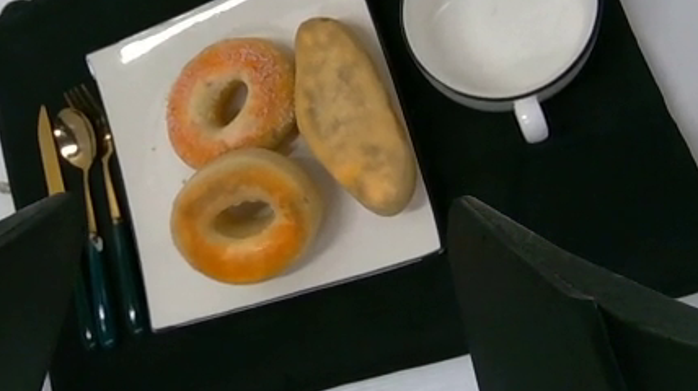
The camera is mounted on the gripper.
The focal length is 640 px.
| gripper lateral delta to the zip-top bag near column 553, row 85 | not visible |
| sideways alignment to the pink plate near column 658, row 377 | not in this picture |
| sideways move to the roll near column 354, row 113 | 4 centimetres to the right |
